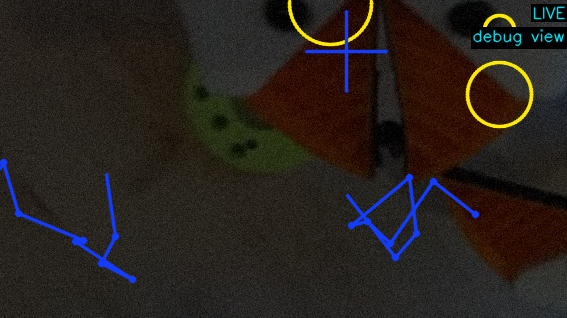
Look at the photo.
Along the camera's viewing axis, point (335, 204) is 41.3 cm out.
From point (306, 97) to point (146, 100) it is 25.6 cm.
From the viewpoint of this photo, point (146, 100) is 40.6 cm away.
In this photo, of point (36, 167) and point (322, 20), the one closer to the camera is point (322, 20).
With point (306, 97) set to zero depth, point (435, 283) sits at 25.4 cm.
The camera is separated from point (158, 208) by 41.6 cm.
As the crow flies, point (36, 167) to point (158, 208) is 7.2 cm.
